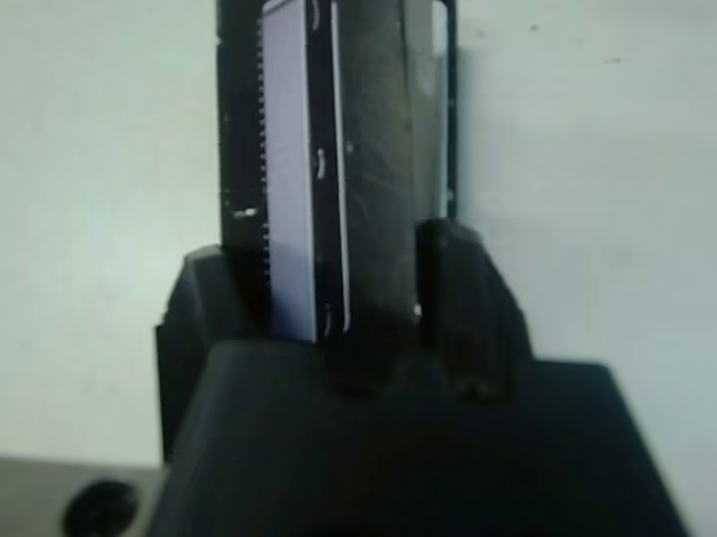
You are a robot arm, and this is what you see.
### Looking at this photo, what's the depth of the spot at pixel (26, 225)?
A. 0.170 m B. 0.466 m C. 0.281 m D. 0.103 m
A

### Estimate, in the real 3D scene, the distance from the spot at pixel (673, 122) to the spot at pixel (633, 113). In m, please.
0.014 m.

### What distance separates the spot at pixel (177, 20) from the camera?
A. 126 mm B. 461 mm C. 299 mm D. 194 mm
D

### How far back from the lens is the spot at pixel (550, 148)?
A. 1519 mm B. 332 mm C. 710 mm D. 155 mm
D

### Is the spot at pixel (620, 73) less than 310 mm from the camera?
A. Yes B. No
A

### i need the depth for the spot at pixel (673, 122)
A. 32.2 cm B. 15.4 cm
B

